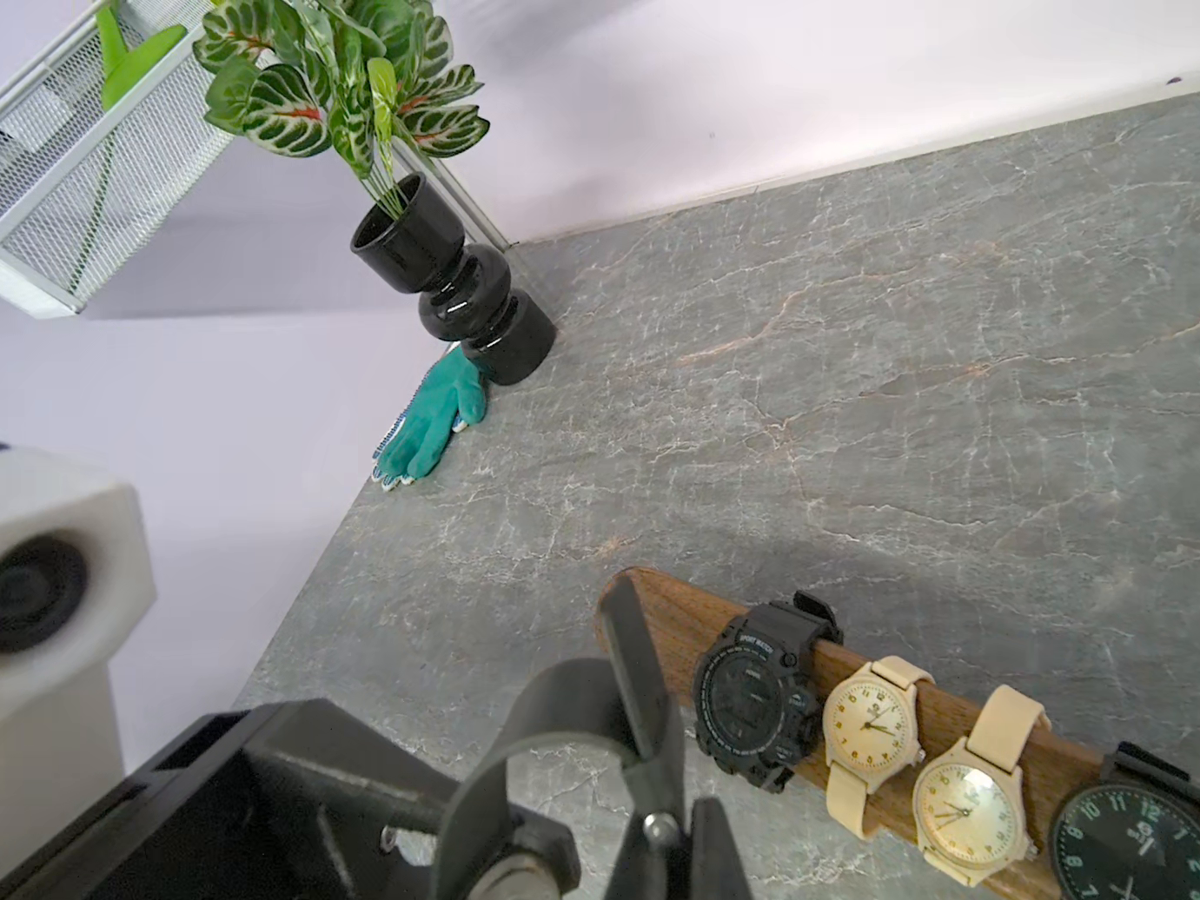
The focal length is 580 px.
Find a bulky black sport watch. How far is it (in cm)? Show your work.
Pixel: (756, 699)
Endpoints: (695, 670), (821, 701)
Size in the image = √((821 - 695)² + (701 - 670)²) = 130 px
True size ≈ 5.2 cm
Depth = focal length × true size / size in the image = 580 × 5.2 / 130 = 23.2 cm
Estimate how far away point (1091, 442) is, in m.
0.30
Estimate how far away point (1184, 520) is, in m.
0.27
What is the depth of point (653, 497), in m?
0.44
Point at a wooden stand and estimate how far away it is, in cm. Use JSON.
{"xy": [665, 613], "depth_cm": 28.0}
